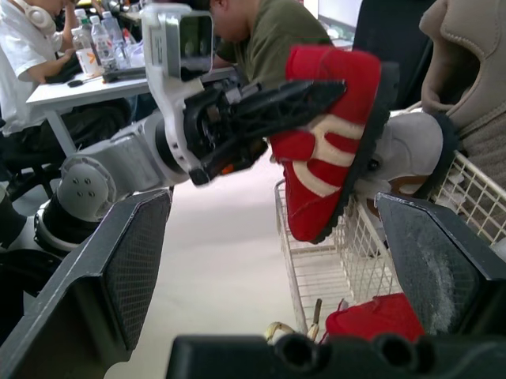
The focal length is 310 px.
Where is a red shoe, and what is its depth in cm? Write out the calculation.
Position in the image: (324, 158)
Opposite edges: (277, 134), (371, 155)
Size in the image = √((371 - 277)² + (155 - 134)²) = 96 px
Real size ≈ 6.3 cm
Distance from the camera = focal length × real size / size in the image = 310 × 6.3 / 96 = 20.3 cm
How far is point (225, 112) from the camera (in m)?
0.213
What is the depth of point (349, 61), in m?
0.181
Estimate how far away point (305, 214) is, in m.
0.244
